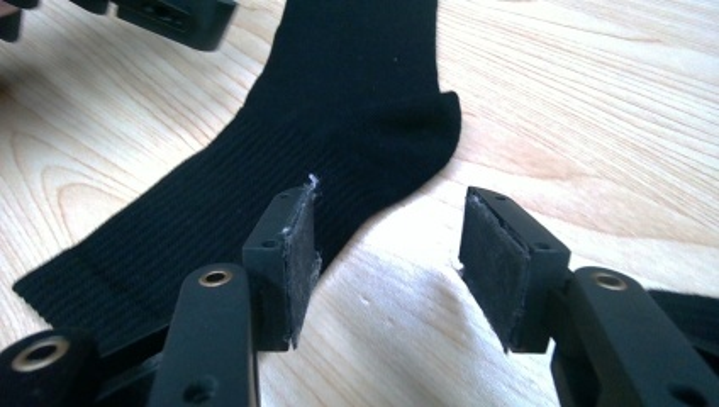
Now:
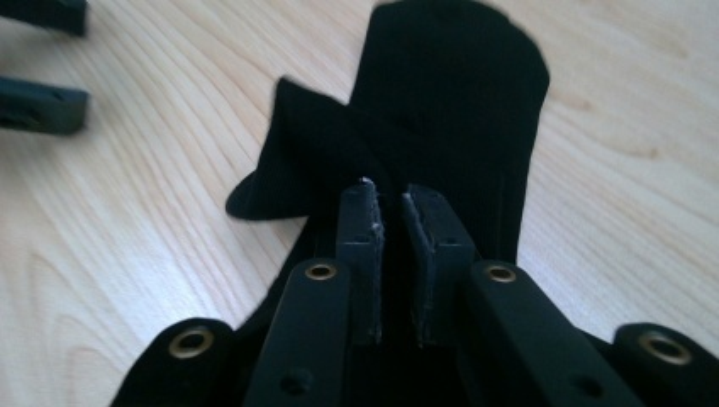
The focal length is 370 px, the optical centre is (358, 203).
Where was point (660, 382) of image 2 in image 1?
on the gripper
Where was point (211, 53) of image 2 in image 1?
out of view
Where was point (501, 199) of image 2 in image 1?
[419, 36]
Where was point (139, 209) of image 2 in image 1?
[114, 89]
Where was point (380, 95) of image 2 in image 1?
out of view
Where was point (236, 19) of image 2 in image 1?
out of view
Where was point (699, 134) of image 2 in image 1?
out of view
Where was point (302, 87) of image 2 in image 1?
out of view
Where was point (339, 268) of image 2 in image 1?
on the gripper
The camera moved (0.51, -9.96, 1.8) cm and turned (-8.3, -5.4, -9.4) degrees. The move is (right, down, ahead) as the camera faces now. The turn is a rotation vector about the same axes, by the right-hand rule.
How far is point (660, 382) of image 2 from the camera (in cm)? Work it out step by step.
Match in image 1: it moves with the camera, so can't triangulate
Depth ~ 5.1 cm
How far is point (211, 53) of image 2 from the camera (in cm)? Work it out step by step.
Match in image 1: out of view, so can't triangulate
Depth ~ 18.9 cm
